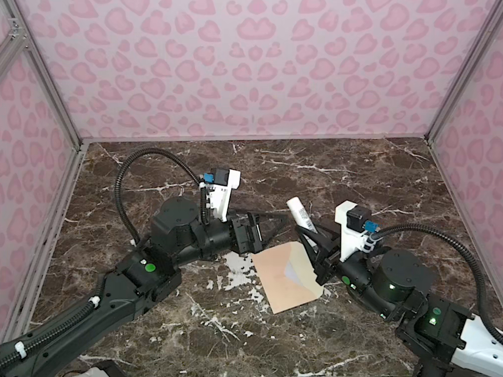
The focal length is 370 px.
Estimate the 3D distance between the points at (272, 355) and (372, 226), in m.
0.429
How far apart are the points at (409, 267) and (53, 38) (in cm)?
99.3
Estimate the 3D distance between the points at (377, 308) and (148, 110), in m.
0.885
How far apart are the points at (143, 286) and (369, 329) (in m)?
0.571
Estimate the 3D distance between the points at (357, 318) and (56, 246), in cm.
78.1
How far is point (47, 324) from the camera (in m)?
0.465
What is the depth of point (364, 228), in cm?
56.4
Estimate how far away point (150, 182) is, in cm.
112.9
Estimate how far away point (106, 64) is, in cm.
105.8
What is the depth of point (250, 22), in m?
0.975
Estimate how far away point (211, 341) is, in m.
0.831
